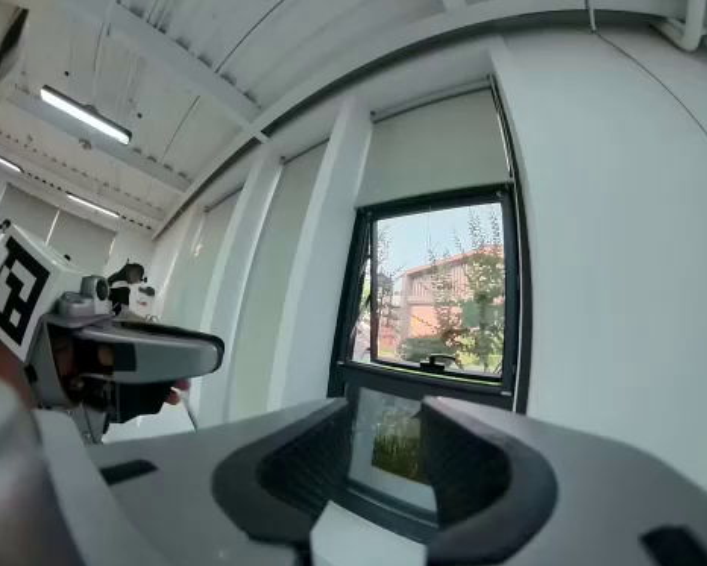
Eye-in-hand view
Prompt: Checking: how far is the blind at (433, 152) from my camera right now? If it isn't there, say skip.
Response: 94.2 centimeters

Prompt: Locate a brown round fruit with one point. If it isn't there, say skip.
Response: skip

